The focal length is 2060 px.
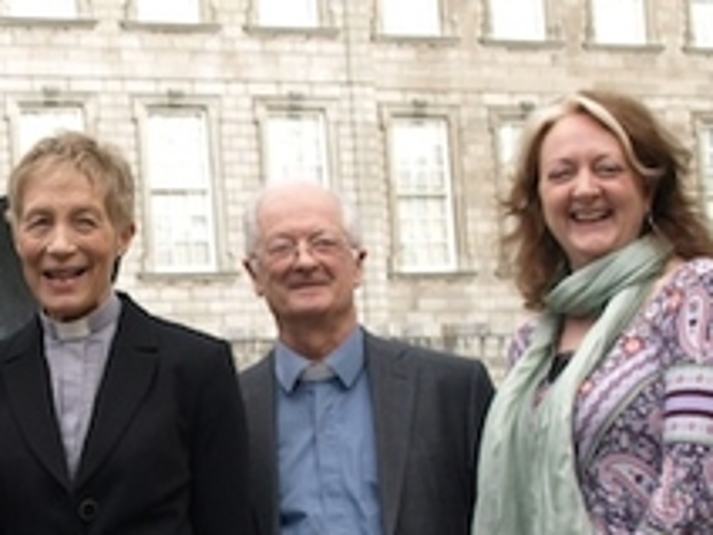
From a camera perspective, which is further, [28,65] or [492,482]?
[28,65]

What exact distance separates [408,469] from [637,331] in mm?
673

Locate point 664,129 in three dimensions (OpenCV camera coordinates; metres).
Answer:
(0.70, -0.32, 4.87)

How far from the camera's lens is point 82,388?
4.60m

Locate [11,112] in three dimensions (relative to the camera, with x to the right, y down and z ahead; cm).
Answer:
(-505, -229, 3003)

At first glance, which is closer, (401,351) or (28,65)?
(401,351)

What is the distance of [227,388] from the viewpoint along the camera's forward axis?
464 centimetres

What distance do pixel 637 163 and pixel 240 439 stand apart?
1079 mm

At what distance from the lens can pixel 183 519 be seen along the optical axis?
14.8 ft

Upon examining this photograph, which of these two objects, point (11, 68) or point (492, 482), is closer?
point (492, 482)

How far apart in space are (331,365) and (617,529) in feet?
2.87

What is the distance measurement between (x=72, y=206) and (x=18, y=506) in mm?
674

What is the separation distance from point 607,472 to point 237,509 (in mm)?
800

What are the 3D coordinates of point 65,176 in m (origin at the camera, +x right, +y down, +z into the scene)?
(-0.64, -0.20, 4.55)

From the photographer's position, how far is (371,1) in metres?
33.4

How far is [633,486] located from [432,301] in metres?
29.0

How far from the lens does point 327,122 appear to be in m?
32.6

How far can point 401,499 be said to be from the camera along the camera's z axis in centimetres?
485

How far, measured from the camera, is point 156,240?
3103cm

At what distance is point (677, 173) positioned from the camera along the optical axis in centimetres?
481

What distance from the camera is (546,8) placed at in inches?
1390
